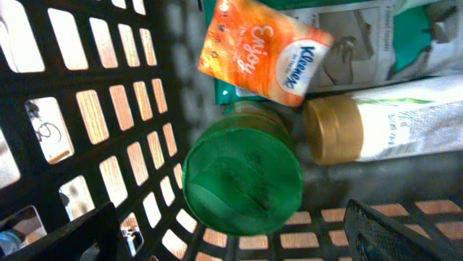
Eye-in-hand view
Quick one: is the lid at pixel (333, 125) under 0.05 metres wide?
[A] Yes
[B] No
[A] Yes
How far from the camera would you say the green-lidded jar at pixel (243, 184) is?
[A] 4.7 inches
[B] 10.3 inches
[A] 4.7 inches
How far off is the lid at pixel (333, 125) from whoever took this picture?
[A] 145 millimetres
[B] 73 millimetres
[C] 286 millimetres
[A] 145 millimetres
